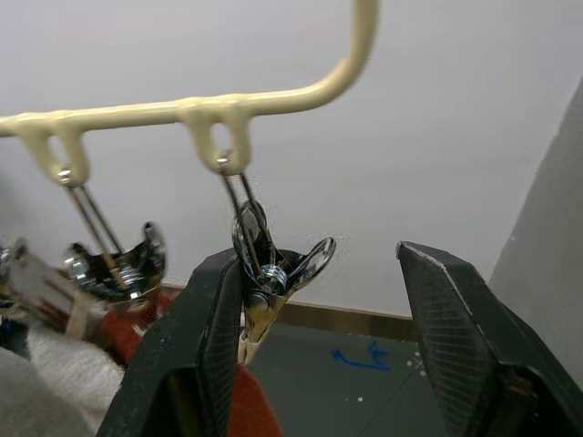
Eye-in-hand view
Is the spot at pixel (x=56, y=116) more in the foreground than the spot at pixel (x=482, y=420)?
nope
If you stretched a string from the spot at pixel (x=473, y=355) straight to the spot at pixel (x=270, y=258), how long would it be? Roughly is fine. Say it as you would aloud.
two inches
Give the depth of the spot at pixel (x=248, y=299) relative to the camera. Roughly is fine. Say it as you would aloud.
four inches
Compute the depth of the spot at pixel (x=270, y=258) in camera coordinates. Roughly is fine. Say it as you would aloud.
four inches
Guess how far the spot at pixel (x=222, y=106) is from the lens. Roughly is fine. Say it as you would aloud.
four inches
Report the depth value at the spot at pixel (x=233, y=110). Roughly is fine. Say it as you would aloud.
four inches
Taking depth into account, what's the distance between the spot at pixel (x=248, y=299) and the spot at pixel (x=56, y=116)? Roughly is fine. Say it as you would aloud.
three inches
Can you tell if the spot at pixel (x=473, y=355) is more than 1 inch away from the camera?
yep
